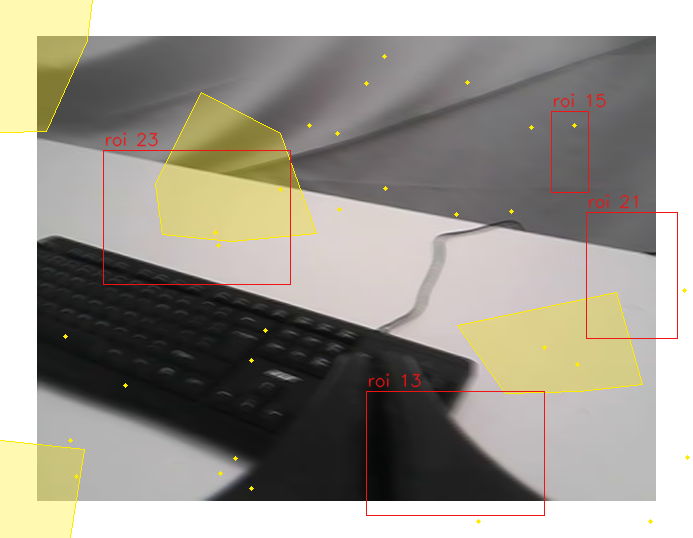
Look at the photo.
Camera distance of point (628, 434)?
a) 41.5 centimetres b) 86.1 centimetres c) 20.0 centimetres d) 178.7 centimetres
a
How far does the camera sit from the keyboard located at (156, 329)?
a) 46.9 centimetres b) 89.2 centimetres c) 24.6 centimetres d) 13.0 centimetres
a
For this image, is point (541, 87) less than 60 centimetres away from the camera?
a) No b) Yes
a
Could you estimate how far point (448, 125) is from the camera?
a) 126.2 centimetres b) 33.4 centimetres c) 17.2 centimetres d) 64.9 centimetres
a
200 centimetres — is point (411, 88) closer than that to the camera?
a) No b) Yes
b
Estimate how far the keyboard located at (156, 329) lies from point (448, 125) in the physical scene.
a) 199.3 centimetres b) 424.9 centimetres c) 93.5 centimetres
c
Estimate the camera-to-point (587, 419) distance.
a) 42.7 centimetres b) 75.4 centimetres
a
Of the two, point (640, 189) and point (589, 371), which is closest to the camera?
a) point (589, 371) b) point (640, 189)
a
